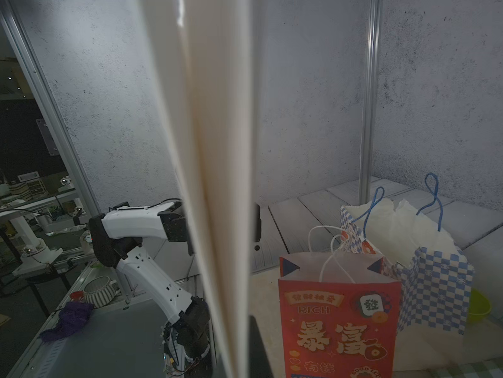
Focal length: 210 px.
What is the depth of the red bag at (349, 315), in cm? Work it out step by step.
Real size ≈ 20.4 cm
Endpoints: (281, 315), (398, 315)
Apparent size = 398 - 281 = 117 px
Depth = focal length · real size / apparent size = 210 · 20.4 / 117 = 36.6 cm
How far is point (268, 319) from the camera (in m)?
0.613
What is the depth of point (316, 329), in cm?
41.2
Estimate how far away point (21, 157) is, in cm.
63.4
